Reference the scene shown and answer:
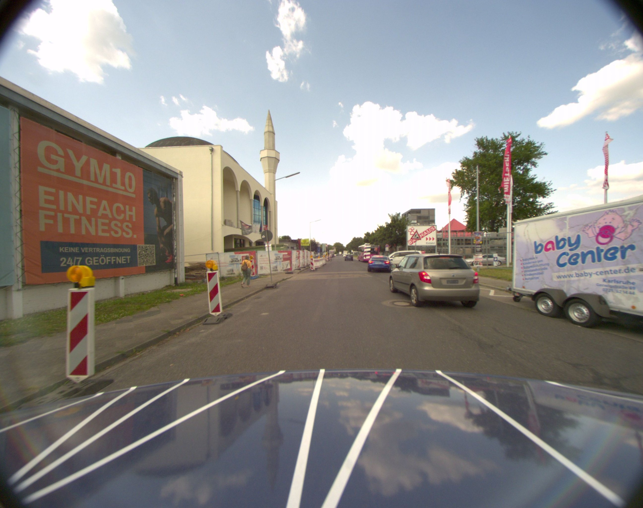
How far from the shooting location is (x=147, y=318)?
6.24 metres

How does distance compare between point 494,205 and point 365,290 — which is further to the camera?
point 494,205

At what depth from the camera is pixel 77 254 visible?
959 cm

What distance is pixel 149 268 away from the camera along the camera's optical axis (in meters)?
13.2

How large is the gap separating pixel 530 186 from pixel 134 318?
4886 cm

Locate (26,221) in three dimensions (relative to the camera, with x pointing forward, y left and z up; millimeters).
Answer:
(8001, 10499, 1231)

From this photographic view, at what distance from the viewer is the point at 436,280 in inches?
209

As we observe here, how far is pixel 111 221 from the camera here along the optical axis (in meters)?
11.1

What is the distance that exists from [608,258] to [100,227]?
17.1 meters

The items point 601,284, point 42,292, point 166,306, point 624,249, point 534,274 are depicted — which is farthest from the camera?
point 42,292

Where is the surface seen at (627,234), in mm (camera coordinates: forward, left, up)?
(4168, -5624, 411)

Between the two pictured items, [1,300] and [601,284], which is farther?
[1,300]

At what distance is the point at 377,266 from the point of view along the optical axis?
1723cm

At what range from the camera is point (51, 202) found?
8.71 m

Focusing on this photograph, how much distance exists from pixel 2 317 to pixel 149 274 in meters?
5.79

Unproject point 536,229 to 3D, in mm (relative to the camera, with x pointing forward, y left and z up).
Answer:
(6045, -5734, 715)

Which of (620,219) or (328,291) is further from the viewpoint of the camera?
(328,291)

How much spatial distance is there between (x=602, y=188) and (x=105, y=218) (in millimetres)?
35660

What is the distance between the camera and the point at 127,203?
11873 millimetres

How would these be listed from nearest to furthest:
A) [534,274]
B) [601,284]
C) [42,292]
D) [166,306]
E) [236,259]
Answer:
[601,284], [534,274], [166,306], [42,292], [236,259]

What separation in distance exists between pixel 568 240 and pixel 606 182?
2435 cm

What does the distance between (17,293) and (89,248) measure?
280 centimetres

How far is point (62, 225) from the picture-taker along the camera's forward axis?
29.7 feet
